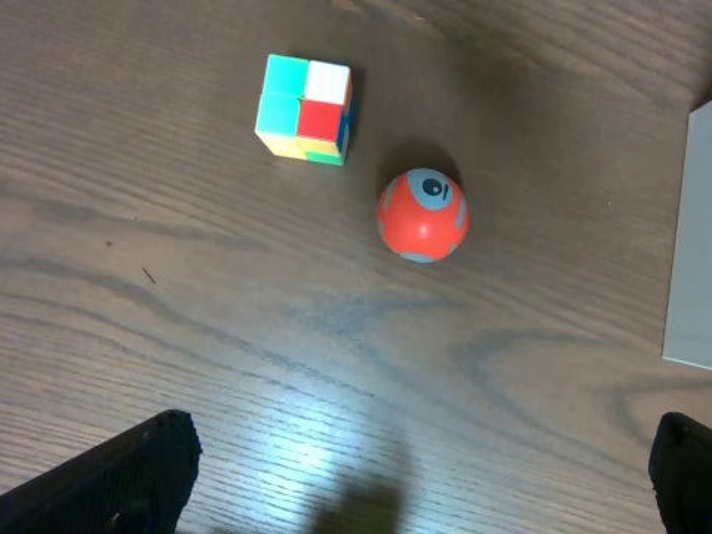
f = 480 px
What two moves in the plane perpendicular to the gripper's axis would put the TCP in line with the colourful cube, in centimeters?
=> 6.8 to the left / 2.4 up
